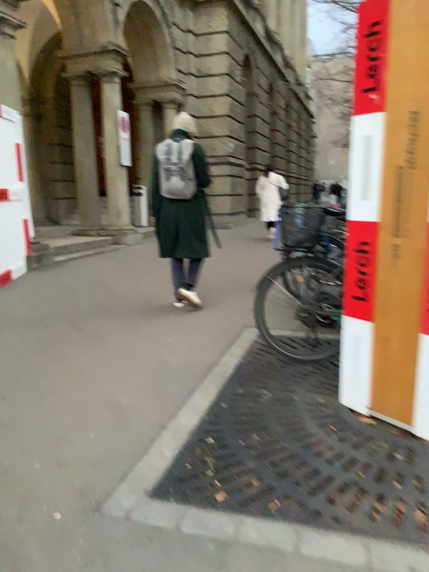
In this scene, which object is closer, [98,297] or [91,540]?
[91,540]

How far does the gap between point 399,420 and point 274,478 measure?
0.77m

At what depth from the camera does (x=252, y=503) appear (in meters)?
1.78

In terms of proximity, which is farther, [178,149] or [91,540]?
[178,149]

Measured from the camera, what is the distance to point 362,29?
2217mm

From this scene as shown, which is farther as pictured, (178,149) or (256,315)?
(178,149)

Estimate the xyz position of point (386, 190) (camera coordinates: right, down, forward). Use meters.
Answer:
(0.80, -0.42, 2.21)

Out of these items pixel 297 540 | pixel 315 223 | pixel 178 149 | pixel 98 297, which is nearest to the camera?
pixel 297 540

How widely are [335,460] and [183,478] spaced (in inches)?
26.5

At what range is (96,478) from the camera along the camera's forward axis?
6.35 feet

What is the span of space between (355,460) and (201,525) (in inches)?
31.0

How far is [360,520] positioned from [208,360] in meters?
1.69

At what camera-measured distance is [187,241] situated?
171 inches

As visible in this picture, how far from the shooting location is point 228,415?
2469mm

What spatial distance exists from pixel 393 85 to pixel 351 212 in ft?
1.98

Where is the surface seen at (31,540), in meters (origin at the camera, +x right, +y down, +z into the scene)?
(-0.61, 0.88, 1.60)

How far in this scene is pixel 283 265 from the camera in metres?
3.19

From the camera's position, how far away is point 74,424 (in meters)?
2.37

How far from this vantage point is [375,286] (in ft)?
7.64

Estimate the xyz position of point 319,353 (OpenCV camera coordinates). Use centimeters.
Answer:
(75, 52, 337)

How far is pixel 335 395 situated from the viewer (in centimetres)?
268

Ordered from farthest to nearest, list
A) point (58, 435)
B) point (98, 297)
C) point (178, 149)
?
point (98, 297) → point (178, 149) → point (58, 435)

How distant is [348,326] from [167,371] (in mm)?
1211
